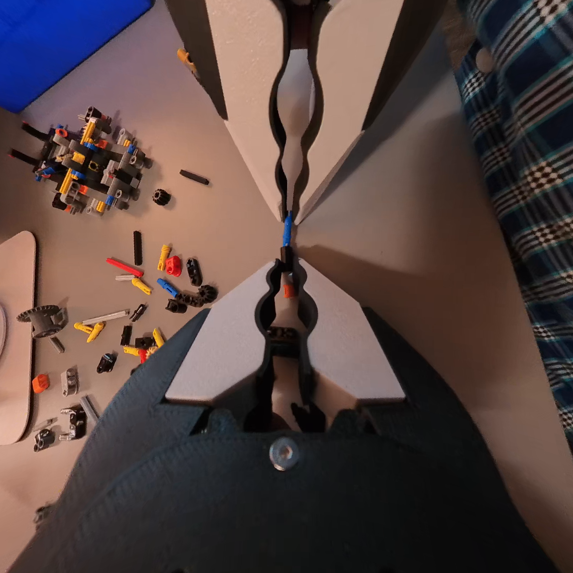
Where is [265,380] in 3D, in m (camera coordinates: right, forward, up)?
(-0.006, 0.073, -0.029)

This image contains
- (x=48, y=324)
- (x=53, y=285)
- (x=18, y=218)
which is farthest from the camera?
(x=18, y=218)

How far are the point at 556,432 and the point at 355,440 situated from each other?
114mm

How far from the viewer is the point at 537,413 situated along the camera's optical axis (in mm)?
103

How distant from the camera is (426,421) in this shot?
0.191 ft

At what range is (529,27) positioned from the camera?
0.068 metres

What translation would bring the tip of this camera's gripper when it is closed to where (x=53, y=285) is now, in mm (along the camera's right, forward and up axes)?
(-242, 99, -14)

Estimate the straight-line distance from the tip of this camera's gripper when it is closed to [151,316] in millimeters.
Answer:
124

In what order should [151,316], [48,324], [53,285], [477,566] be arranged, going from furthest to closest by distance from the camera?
[53,285]
[48,324]
[151,316]
[477,566]

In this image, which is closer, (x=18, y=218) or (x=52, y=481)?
(x=52, y=481)

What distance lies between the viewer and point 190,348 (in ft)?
0.254

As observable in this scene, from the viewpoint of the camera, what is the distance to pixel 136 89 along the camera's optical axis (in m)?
0.245

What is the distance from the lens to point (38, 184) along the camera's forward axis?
0.957 feet

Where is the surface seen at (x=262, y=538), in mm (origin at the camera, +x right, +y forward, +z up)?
(-4, 39, -41)

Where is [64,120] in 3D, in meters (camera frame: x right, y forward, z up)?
(-0.267, 0.290, 0.200)

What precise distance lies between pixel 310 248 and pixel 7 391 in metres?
0.345

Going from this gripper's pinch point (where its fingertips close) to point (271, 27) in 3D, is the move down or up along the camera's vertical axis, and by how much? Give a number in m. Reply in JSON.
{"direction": "up", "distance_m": 0.071}

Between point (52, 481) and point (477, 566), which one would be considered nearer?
point (477, 566)

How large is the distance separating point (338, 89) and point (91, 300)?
257mm

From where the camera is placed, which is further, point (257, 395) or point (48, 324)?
point (48, 324)

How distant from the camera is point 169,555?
37 mm

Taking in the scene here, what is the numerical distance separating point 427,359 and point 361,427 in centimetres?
8.1

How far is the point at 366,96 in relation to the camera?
9.5 centimetres

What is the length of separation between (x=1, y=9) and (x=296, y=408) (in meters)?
0.456

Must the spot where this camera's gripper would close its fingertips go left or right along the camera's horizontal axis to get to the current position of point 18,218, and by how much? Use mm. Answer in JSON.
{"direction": "left", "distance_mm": 334}

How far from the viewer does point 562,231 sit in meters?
0.084

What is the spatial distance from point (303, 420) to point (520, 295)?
0.125m
